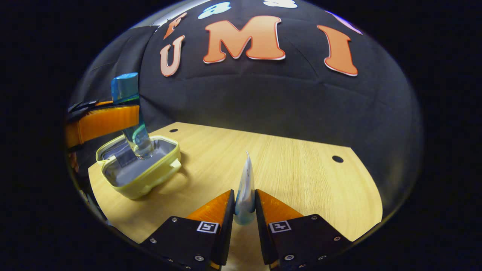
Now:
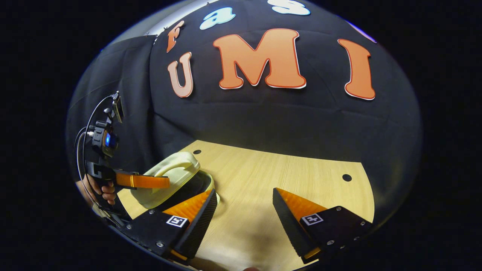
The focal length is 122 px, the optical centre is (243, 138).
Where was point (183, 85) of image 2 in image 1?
[170, 64]
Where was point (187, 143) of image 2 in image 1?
[165, 125]
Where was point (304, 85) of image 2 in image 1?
[283, 56]
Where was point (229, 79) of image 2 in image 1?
[213, 54]
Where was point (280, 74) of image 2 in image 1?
[261, 48]
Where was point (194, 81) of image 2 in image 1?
[181, 60]
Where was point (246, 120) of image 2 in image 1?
[225, 94]
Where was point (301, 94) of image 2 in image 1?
[281, 65]
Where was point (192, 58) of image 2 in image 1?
[184, 40]
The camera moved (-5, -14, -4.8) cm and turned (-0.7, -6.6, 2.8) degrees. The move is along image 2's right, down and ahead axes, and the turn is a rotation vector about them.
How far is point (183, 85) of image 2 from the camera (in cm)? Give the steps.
Same point in image 1: (170, 64)
Lens distortion: too large to triangulate
Estimated depth ~ 61.5 cm
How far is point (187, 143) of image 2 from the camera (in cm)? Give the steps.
Same point in image 1: (165, 125)
Lens distortion: too large to triangulate
Estimated depth ~ 91.6 cm
